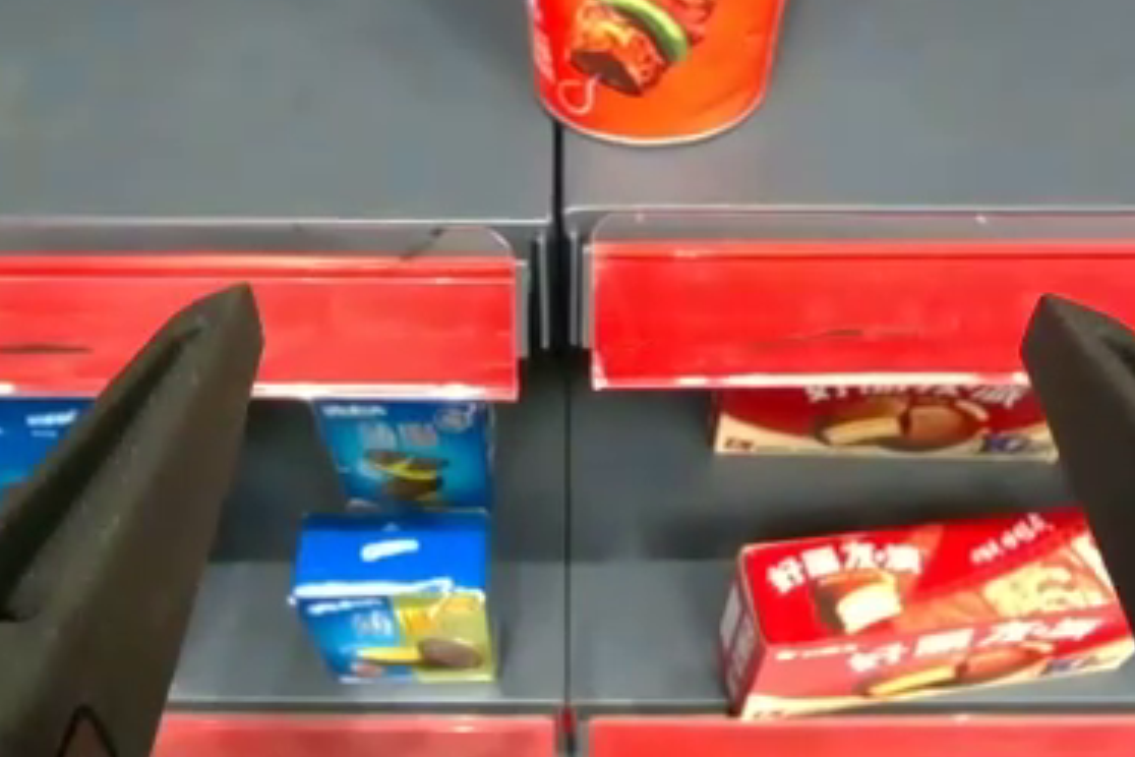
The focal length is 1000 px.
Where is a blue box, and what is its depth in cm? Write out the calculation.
Location: (389, 578)
Edges: (294, 602), (483, 596)
Size in the image = √((483 − 294)² + (602 − 596)²) = 189 px
Real size ≈ 9.0 cm
Depth = focal length × real size / size in the image = 1000 × 9.0 / 189 = 47.6 cm
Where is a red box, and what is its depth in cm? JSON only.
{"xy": [877, 615], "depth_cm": 48.9}
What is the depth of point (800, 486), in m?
0.634
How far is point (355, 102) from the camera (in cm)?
29.4
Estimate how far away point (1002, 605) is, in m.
0.493
